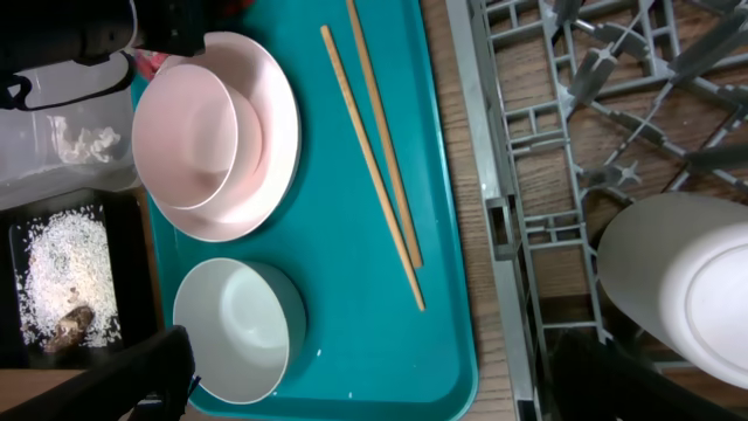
Estimate how much forward motion is left before the fingertips draw even with the pale pink plate @ <277, 131>. (Unit: mm) Tell me briefly. Answer: About 243 mm along the axis.
Estimate how much forward motion is left before the fingertips draw even with the white cup @ <684, 297>. (Unit: mm) Tell me briefly. Answer: About 32 mm along the axis.
Figure out whether the pale pink plate @ <277, 131> lies left or right of the hand. Tell me briefly. Answer: For the pale pink plate @ <277, 131>, it's left.
